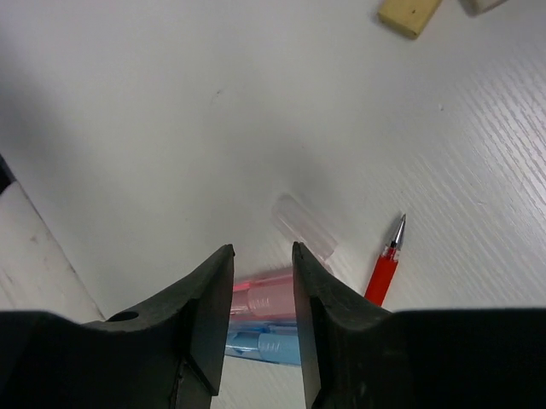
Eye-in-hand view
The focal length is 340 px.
Query: Has point (434,169) got more than 10 centimeters of space between it and the camera?
Result: yes
Query: Point (191,48) — depth? (Unit: centimetres)
Result: The picture puts point (191,48) at a depth of 20.3 centimeters.
Query: Calculate the distance from point (333,262) to point (434,169). (Unit: centimetres)
Result: A string stretched from point (333,262) to point (434,169) would measure 7.4 centimeters.
Query: Does point (333,262) lie farther from the camera than point (417,142)?
Result: yes
Query: Measure how far point (191,48) and point (403,269) are from each other. (Unit: centimetres)
Result: The vector from point (191,48) to point (403,269) has a length of 17.9 centimeters.
Query: What's the z-distance of point (403,269) from the camera? (Unit: centimetres)
Result: The camera sees point (403,269) at a depth of 18.3 centimeters.
Query: Point (497,344) — depth? (Unit: centimetres)
Result: Along the camera's viewing axis, point (497,344) is 3.3 centimeters out.
